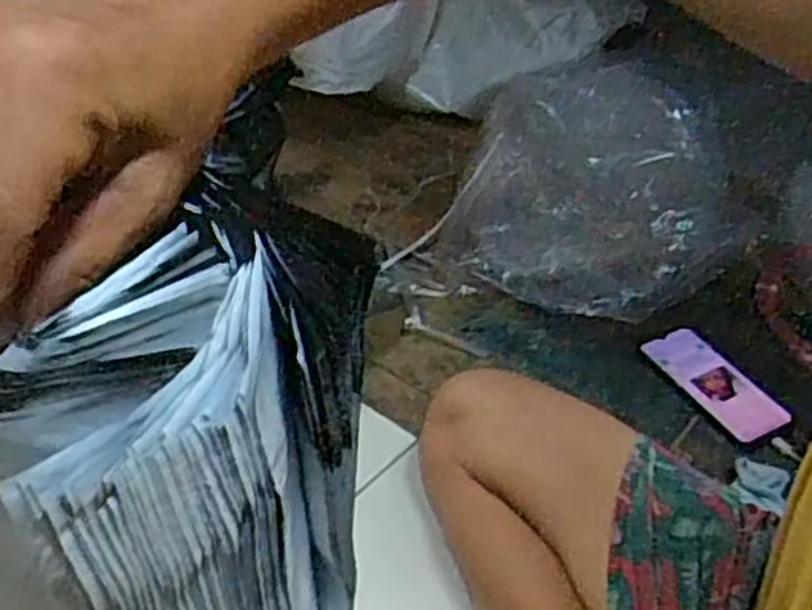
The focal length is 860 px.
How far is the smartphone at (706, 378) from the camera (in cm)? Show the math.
Opposite edges: (659, 337), (772, 433)
Physical span parallel to the image plane ≈ 15.1 cm
Apparent span = √((772 − 659)² + (433 − 337)²) = 148 px
Depth = focal length × physical span / apparent span = 860 × 15.1 / 148 = 87.7 cm
